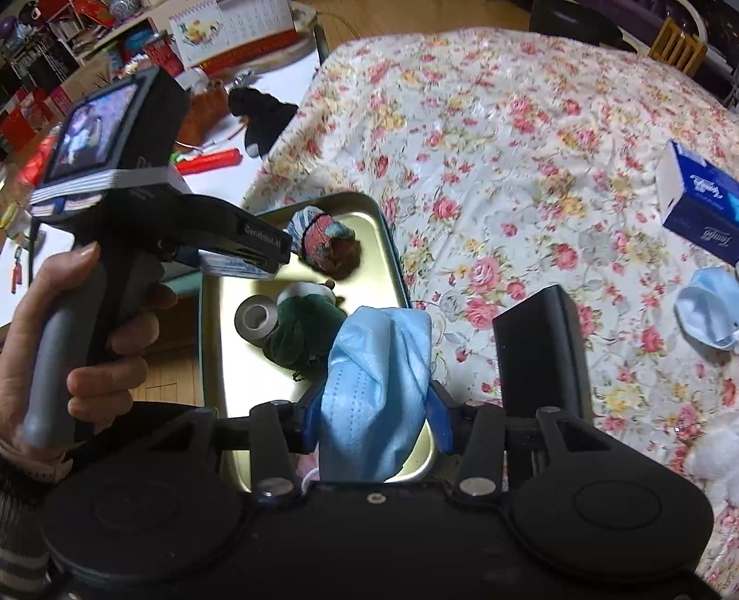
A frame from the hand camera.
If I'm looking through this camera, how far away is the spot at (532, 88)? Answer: About 0.328 m.
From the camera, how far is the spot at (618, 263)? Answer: About 0.241 m.
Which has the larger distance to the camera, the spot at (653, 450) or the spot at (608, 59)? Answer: The spot at (608, 59).
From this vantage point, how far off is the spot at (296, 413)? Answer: About 0.105 m.
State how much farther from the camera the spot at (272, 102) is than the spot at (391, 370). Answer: About 0.341 m.
